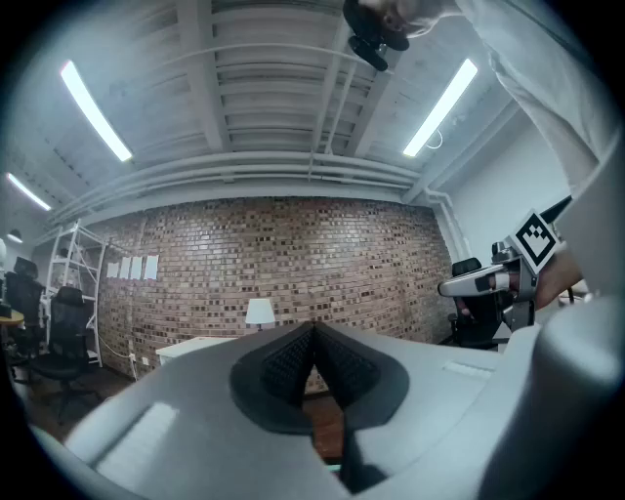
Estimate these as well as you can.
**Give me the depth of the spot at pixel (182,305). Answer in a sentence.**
The spot at pixel (182,305) appears at a camera distance of 120.1cm.

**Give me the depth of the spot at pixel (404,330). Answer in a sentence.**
The spot at pixel (404,330) appears at a camera distance of 153.0cm.

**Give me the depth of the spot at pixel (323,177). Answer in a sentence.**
The spot at pixel (323,177) appears at a camera distance of 181.2cm.

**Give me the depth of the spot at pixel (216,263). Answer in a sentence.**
The spot at pixel (216,263) appears at a camera distance of 142.7cm.

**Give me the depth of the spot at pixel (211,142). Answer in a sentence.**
The spot at pixel (211,142) appears at a camera distance of 119.8cm.

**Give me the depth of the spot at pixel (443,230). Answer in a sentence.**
The spot at pixel (443,230) appears at a camera distance of 222.9cm.

